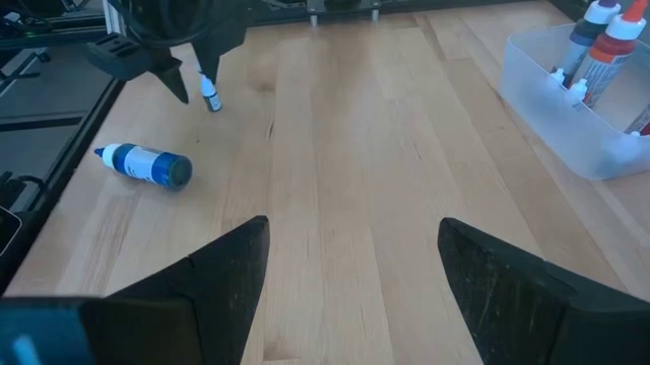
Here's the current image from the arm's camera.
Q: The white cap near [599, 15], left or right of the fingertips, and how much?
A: 284 mm right
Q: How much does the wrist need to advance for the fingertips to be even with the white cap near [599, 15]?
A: 294 mm
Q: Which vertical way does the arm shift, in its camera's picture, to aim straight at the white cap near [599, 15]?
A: up
